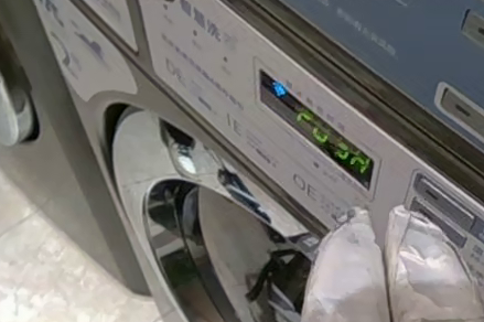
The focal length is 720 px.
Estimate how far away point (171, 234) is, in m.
0.717
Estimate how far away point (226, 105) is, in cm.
37.8
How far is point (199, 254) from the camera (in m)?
0.717
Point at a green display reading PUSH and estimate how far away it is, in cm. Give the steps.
Position in the image: (345, 154)
Opposite edges: (260, 84), (372, 176)
Size in pixels = sqrt((372 - 260)^2 + (176 - 84)^2) = 145 px
Physical size ≈ 7.0 cm
Depth = focal length * physical size / size in pixels = 720 * 7.0 / 145 = 34.8 cm
